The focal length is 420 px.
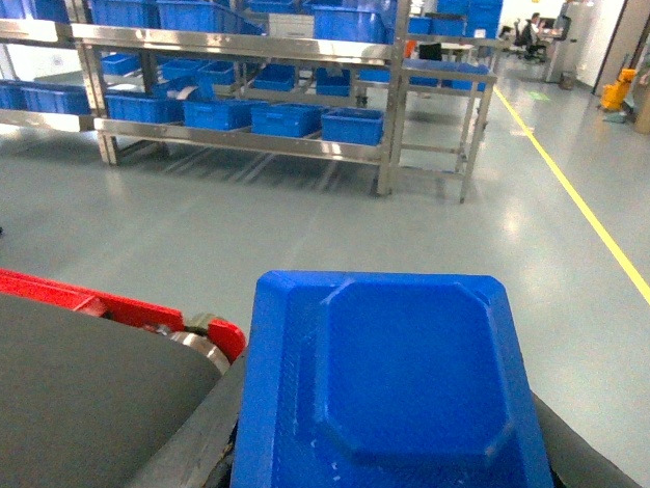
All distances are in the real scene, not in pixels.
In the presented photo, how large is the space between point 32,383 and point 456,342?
403 mm

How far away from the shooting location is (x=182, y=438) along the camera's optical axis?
63mm

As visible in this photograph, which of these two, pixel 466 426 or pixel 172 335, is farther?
pixel 172 335

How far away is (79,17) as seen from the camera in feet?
8.17

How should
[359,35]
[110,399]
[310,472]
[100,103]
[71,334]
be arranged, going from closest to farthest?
1. [310,472]
2. [110,399]
3. [71,334]
4. [359,35]
5. [100,103]

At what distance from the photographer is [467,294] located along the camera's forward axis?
6.9cm

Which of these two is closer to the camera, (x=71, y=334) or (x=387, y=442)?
(x=387, y=442)

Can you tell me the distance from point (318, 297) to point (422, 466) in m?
0.03

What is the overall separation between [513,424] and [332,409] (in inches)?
1.06

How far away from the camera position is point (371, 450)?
59 millimetres

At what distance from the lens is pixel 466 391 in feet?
0.20

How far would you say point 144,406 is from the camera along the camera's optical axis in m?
0.36

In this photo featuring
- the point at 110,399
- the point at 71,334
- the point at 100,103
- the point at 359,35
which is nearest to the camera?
the point at 110,399

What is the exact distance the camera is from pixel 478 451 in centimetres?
5.8

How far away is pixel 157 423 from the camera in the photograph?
14.12 inches

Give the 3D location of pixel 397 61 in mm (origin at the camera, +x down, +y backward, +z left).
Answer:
(-994, -2302, -393)

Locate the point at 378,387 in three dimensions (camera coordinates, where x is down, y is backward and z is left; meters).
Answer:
(0.022, -0.062, -0.008)

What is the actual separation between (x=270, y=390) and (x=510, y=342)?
0.04m

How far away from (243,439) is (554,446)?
48 millimetres

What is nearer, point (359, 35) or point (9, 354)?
point (9, 354)

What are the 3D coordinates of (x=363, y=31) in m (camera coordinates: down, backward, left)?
(-1.094, -2.180, -0.201)

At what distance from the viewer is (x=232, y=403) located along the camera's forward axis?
66mm

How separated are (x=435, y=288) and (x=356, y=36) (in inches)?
94.26
